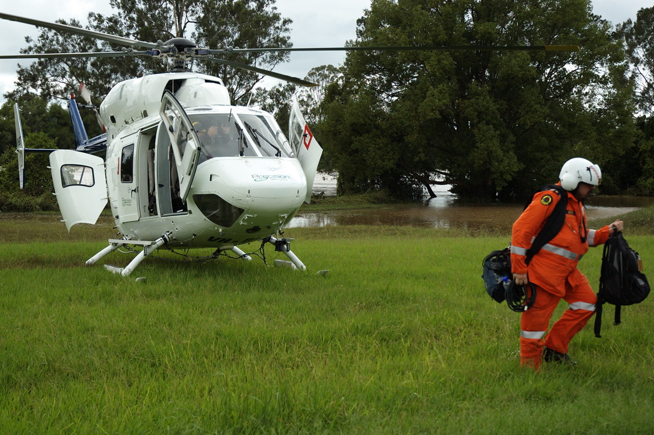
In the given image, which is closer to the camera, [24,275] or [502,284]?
[502,284]

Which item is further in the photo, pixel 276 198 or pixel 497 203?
pixel 497 203

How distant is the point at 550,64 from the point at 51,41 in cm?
2706

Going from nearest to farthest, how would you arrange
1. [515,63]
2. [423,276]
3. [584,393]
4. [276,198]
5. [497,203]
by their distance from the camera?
[584,393], [276,198], [423,276], [515,63], [497,203]

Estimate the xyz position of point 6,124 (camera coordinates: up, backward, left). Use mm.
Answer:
(6918, -43240, 23790)

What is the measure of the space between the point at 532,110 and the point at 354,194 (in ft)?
35.0

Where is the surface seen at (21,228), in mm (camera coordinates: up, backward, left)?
(-336, -17192, 8989)

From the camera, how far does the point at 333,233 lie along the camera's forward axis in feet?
58.3

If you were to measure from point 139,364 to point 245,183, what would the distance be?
10.3 ft

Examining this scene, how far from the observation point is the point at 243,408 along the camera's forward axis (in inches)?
148

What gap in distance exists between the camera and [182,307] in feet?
22.1

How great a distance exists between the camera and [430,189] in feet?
120

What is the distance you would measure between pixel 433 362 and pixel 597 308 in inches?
54.0

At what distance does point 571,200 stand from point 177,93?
257 inches

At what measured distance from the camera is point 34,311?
6423mm

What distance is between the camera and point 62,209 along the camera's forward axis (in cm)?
943

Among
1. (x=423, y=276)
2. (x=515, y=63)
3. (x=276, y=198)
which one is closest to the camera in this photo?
(x=276, y=198)

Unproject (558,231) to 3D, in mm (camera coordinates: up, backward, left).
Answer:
(-110, -4525, -1770)

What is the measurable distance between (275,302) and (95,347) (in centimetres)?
232

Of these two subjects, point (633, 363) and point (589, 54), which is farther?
point (589, 54)

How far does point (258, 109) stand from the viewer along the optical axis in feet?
29.0

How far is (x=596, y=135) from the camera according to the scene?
29.4 m

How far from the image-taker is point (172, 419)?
3591mm
